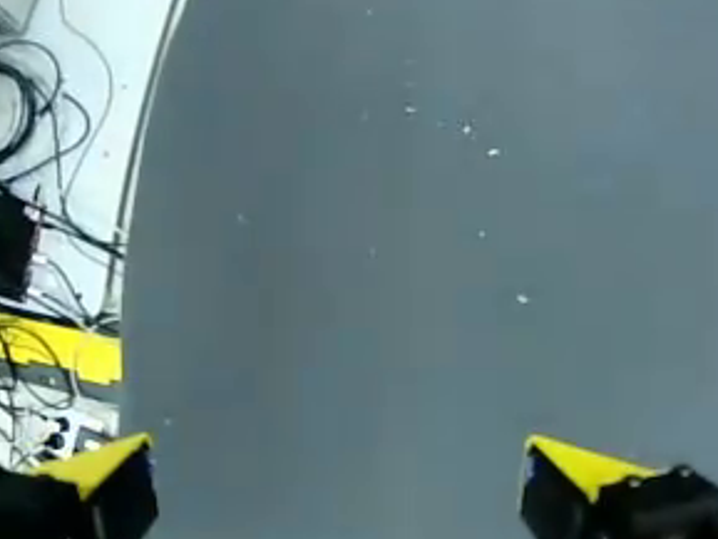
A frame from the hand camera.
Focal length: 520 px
Operator: How much farther away does point <23, 130> sit than point <207, 100>, in cm? Leave out the unit.
Robot: 56.7
Operator: Please give distance of point <23, 130> from point <207, 100>. Give it in cm. Leave out the unit.
Robot: 83.1
Operator: For this image, determine the depth of point <162, 329>. Give it in cm. Leave out the unit.
Robot: 29.6
Operator: Depth of point <209, 463> from the viewer, in cm? Leave out the unit.
Robot: 29.9
Operator: If I'm looking through this camera, how far away is point <622, 279>, in cm? Leave out the unit.
Robot: 34.0
Operator: Tell me the distance from the viewpoint to point <560, 346>. Give it in cm. Leave out the unit.
Robot: 33.2
